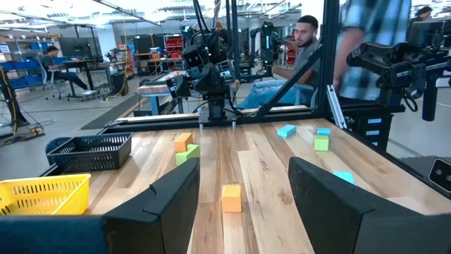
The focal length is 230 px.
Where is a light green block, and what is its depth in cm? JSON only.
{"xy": [193, 152], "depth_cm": 52.8}
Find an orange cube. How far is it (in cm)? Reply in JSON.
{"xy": [184, 140], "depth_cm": 57.7}
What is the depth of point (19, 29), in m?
3.915
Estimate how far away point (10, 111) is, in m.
3.287
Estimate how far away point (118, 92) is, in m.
4.280
